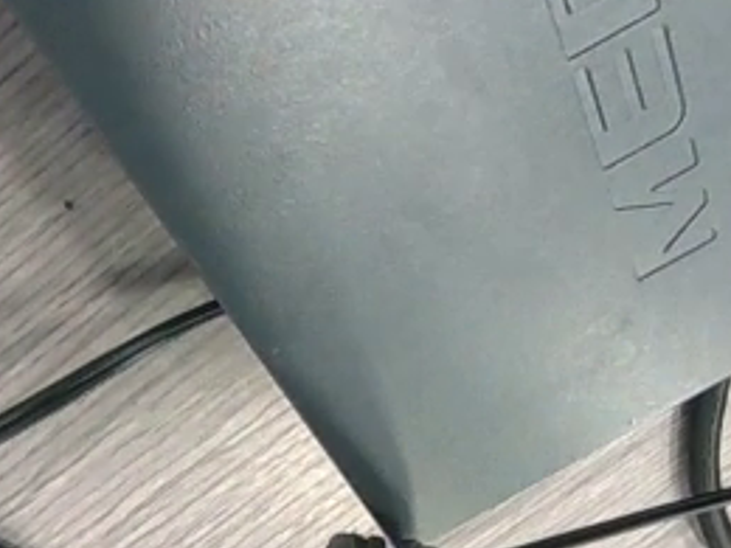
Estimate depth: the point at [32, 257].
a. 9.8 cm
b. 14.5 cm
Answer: b
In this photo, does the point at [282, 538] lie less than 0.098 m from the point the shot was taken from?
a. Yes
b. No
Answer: b
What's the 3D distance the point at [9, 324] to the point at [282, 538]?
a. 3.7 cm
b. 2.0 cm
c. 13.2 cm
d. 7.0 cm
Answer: d
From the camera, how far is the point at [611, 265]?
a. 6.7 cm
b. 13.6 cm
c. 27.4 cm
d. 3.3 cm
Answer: b
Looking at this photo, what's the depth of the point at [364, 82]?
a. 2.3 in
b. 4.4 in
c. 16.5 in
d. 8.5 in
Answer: b
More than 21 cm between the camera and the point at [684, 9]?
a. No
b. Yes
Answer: a
